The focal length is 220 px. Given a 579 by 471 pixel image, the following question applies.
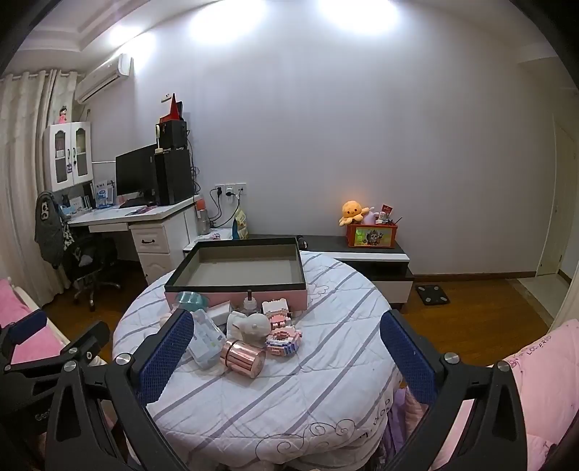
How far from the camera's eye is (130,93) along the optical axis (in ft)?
4.299

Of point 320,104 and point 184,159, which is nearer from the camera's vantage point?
point 320,104

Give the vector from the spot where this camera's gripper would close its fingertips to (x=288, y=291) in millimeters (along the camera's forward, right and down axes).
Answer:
(267, 4, 41)

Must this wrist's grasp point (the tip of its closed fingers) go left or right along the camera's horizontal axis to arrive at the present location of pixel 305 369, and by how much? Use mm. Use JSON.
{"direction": "right", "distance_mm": 27}

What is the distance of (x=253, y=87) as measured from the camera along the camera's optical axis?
1.267 m

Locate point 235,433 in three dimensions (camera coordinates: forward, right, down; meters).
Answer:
(0.188, -0.058, 0.216)

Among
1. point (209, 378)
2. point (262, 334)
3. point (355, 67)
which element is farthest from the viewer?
point (355, 67)

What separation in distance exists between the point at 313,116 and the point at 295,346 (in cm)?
145.0

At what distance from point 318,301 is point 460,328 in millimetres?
1392

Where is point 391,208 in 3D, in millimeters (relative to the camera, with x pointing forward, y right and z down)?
(1454, 758, -286)

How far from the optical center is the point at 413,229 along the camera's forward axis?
1515mm

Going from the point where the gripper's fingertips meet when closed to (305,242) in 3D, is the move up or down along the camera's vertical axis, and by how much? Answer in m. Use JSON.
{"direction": "up", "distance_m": 0.075}

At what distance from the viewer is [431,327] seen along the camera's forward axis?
1.173 metres

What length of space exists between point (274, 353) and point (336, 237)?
1.351 m

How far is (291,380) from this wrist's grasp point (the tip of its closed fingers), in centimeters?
19.9

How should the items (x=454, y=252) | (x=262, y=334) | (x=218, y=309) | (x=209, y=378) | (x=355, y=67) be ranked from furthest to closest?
1. (x=454, y=252)
2. (x=355, y=67)
3. (x=218, y=309)
4. (x=262, y=334)
5. (x=209, y=378)

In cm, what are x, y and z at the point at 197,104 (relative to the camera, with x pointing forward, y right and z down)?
(134.4, -67.1, -108.7)

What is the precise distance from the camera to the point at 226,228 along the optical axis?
1.685 metres

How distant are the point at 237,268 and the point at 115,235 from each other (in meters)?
2.160

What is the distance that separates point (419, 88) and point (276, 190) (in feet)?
4.477

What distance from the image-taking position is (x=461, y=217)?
140.5 cm

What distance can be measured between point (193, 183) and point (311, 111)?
1.001m

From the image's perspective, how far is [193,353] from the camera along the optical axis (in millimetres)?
278

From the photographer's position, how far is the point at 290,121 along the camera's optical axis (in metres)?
1.345

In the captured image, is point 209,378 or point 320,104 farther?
point 320,104

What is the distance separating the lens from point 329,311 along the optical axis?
40.1 centimetres

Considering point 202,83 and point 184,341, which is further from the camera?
point 202,83
